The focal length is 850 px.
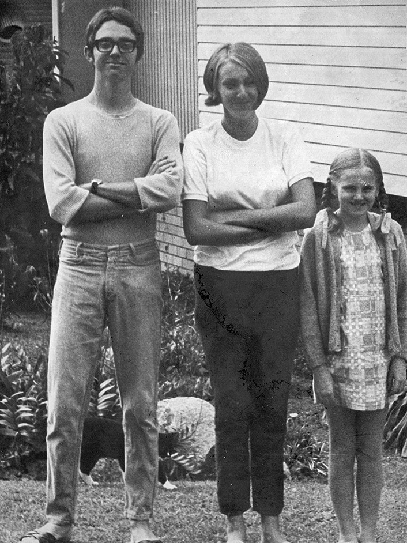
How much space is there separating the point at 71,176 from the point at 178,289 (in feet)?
19.4

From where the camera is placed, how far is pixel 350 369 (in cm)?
388

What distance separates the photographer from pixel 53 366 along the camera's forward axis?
12.8 ft

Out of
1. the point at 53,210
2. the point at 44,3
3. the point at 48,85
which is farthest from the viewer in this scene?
the point at 44,3

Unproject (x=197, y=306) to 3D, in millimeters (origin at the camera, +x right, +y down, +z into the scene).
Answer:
(-28, 163, 3924)

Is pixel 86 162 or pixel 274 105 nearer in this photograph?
pixel 86 162

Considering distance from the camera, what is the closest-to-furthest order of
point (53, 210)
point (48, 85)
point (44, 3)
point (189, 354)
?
point (53, 210) < point (189, 354) < point (48, 85) < point (44, 3)

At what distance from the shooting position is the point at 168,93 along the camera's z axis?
1081 cm

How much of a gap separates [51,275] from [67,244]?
581 cm

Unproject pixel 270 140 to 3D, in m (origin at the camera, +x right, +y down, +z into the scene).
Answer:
(0.31, -0.60, 3.94)

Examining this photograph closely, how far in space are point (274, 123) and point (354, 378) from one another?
1.23 meters

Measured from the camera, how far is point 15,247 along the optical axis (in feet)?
31.0

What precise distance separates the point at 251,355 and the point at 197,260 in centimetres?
50

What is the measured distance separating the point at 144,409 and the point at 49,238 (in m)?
5.92

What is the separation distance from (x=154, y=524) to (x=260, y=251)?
1733mm

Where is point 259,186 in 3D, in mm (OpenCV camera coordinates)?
(253, -386, 3879)

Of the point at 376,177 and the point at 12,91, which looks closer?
the point at 376,177

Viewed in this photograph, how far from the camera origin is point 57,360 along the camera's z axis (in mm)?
3863

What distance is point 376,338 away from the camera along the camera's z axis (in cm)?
388

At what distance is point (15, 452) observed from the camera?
18.8ft

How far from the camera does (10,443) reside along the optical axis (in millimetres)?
5840

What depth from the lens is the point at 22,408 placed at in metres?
6.02

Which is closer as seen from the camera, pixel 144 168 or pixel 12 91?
pixel 144 168
